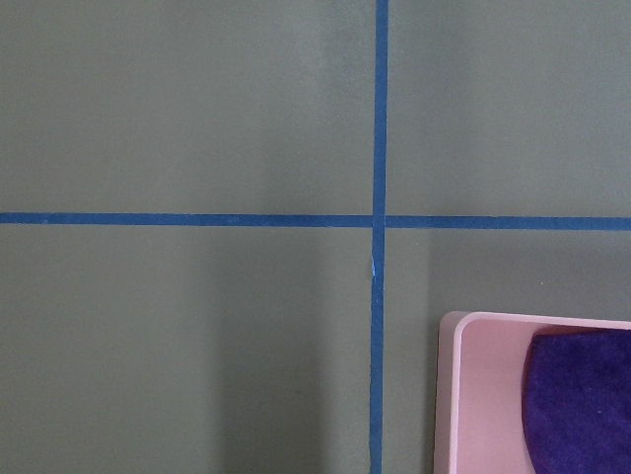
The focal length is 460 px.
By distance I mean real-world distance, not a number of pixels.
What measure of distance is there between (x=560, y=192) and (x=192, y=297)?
1.018 feet

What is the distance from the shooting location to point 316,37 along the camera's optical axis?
38.7 cm

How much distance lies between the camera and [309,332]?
37.3 cm

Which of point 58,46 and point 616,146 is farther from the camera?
point 58,46

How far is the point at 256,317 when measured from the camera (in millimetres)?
378

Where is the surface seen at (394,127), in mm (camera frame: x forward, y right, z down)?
(376, 64, -89)

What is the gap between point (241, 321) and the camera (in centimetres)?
37.9

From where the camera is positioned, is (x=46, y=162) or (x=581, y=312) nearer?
(x=581, y=312)

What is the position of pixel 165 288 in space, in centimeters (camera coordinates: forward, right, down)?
(38.7, -12.9, 4.5)

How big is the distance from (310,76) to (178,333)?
0.243 metres

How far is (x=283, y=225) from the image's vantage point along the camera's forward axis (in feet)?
1.248

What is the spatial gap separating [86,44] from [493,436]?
47.6 cm

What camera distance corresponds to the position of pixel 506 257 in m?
0.361

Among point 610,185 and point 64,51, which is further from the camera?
point 64,51

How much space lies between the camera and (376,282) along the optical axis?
1.213ft

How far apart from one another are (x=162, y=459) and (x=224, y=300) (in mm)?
141

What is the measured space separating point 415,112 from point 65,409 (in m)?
0.388

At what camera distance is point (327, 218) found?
0.377 m

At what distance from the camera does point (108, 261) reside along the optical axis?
393 millimetres

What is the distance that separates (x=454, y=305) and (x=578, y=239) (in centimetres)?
10.9

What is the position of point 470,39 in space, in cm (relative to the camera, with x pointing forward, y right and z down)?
(37.4, 12.6, -16.0)
